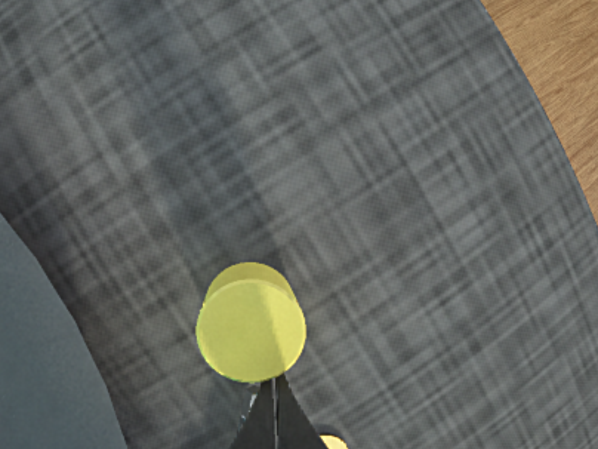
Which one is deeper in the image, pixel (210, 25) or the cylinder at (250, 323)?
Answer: Pixel (210, 25).
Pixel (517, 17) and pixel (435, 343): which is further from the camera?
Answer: Pixel (517, 17).
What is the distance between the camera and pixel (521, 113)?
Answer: Approximately 6.4 inches.
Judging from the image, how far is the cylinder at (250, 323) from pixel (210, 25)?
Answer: Approximately 3.8 inches.
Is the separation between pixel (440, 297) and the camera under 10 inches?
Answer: Yes.
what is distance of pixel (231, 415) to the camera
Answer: Approximately 6.3 inches.
